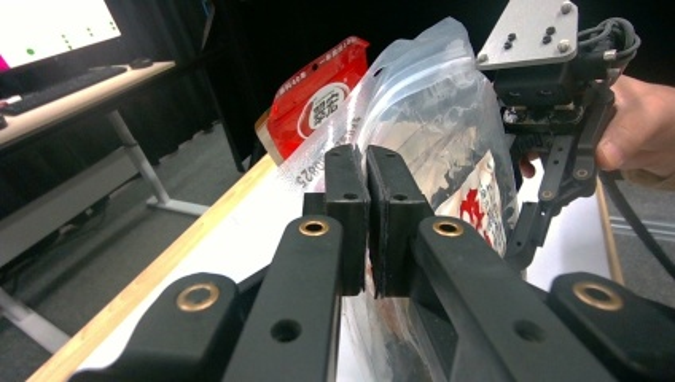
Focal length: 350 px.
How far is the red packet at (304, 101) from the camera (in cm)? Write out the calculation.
Actual span: about 17.2 cm
Edges: (263, 141), (366, 42)
Apparent span = sqrt((366 - 263)^2 + (141 - 42)^2) = 143 px
Distance from the camera = focal length * actual span / apparent span = 350 * 17.2 / 143 = 42.1 cm
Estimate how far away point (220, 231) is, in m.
0.532
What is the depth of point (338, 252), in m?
0.070
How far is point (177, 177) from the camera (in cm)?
221.1
